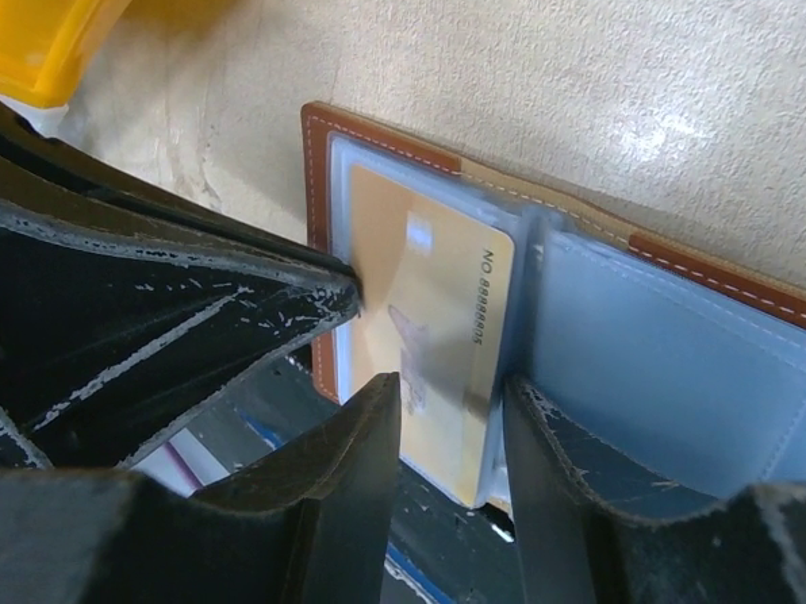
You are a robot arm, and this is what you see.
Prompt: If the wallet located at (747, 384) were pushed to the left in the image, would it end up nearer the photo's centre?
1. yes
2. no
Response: 1

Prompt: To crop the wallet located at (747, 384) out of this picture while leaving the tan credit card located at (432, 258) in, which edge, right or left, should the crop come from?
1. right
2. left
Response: 1

